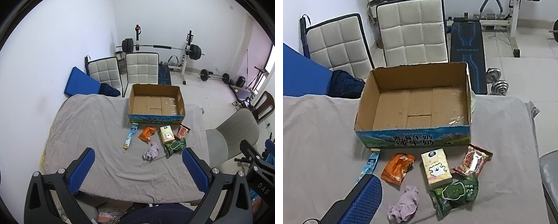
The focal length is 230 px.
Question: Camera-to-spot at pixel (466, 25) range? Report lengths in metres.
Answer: 2.01

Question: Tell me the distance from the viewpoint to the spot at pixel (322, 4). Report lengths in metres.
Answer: 1.35

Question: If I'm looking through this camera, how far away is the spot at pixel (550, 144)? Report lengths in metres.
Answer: 1.31

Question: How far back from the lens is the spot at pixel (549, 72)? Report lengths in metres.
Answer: 1.74

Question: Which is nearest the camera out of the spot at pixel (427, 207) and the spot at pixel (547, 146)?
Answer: spot at pixel (427, 207)

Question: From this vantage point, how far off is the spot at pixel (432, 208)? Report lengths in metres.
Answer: 0.55

